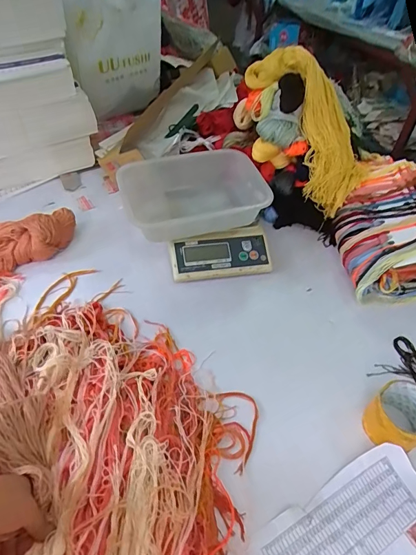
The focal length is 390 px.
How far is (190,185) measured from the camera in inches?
33.23

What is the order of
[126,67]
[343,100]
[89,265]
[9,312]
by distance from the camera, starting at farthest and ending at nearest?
[126,67], [343,100], [89,265], [9,312]

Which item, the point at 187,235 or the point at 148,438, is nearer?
the point at 148,438

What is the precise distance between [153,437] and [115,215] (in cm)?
51.7

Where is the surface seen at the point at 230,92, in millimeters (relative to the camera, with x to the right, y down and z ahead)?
(62, -513, 1072)

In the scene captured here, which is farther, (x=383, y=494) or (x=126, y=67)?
(x=126, y=67)

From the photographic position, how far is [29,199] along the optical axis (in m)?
0.90

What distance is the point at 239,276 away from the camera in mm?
780

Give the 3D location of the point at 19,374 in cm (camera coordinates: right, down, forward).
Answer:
(-28.2, 14.6, 57.8)

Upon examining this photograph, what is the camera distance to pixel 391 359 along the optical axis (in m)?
0.69

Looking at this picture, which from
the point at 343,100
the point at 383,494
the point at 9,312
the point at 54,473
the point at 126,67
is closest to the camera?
the point at 54,473

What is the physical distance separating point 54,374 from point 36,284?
0.23 m

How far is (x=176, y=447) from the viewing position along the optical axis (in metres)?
0.54

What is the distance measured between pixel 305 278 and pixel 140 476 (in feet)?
1.59

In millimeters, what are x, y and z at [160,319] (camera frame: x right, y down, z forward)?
(-89, 80, 733)

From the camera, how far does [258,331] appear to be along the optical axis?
72.0cm

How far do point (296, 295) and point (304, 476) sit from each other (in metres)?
0.33

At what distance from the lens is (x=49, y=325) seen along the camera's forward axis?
2.129ft

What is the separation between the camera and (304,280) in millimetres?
788

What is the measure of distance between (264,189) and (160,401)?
46.1cm

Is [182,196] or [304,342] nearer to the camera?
[304,342]

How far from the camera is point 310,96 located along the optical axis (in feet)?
2.62

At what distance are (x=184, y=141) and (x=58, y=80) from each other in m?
0.31
